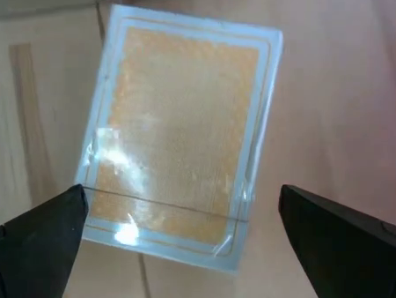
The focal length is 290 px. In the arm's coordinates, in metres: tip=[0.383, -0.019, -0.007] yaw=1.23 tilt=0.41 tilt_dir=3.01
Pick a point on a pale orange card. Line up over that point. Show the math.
Pale orange card: at (176, 134)
Going straight down, the gripper lands at: (188, 201)
Offset right in the image ≈ -0.004 m
Offset up in the image ≈ 0.025 m
Image right, in the arm's axes = (cos(yaw), sin(yaw)) = (cos(1.23), sin(1.23)) = (0.334, 0.942)
Image up, in the arm's axes = (-sin(yaw), cos(yaw)) = (-0.942, 0.334)
Move = offset right · image right + offset up · image up = -0.004 · (0.334, 0.942) + 0.025 · (-0.942, 0.334) = (-0.025, 0.005) m
Goal = tip + move = (0.383, -0.019) + (-0.025, 0.005) = (0.358, -0.014) m
Length of the move = √((-0.025)² + 0.005²) = 0.025 m
Lined up to begin with (within 0.02 m)? 0.025 ≥ 0.02, so no
